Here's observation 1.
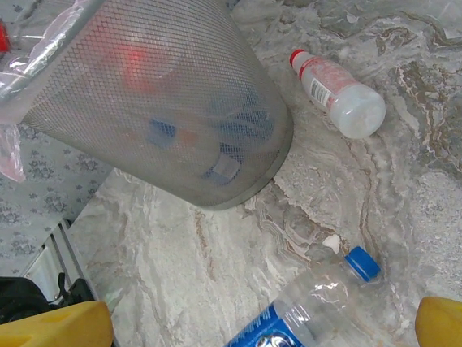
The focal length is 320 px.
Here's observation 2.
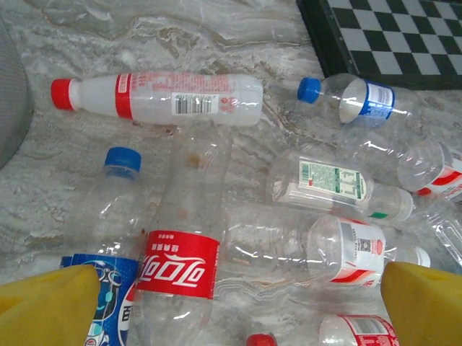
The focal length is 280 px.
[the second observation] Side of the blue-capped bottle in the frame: left.
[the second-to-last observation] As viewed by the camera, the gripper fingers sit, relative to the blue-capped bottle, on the left.
